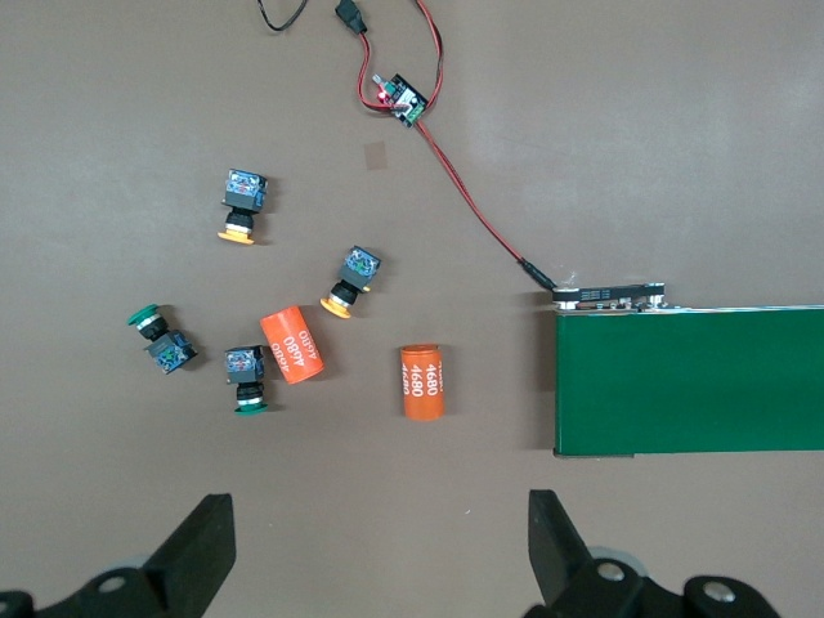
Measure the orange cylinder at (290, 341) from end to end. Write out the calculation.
Real span ~ 7.9 cm
Edges: (278, 312), (306, 377)
Apparent span = sqrt((306 - 278)**2 + (377 - 312)**2) = 71 px
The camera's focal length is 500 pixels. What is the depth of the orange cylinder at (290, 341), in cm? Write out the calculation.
Distance from the camera = focal length * real span / apparent span = 500 * 7.9 / 71 = 55.6 cm
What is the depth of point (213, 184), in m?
0.573
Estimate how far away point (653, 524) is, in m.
0.600
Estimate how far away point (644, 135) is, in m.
0.539
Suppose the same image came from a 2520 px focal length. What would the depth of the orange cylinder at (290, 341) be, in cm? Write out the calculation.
Distance from the camera = focal length * real span / apparent span = 2520 * 7.9 / 71 = 280.4 cm
